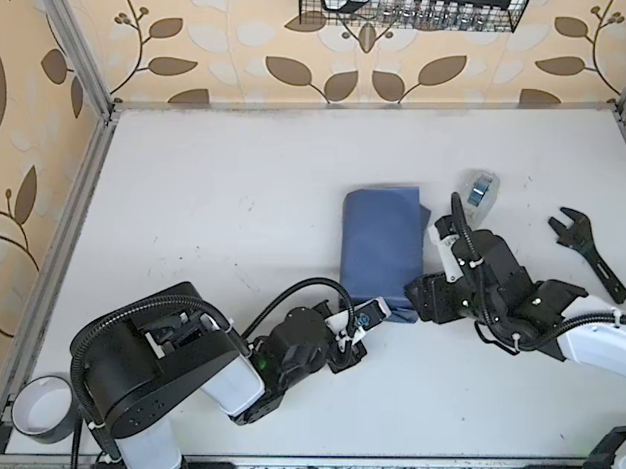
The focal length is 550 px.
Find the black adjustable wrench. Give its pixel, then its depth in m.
(577, 236), 1.007 m
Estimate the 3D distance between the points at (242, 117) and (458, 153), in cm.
47.7
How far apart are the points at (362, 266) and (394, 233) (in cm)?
8.6
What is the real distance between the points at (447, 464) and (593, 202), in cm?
56.6
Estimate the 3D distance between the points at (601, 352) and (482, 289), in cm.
14.6
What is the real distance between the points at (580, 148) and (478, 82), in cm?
25.2
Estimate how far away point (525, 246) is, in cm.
100.8
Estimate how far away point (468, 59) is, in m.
1.167
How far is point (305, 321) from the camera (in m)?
0.712
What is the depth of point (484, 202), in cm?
102.4
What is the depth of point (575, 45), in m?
1.131
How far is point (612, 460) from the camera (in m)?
0.647
